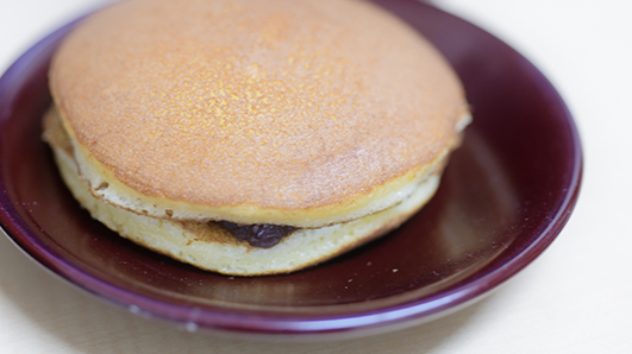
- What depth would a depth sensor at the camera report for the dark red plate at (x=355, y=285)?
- It's roughly 22.5 centimeters from the lens.
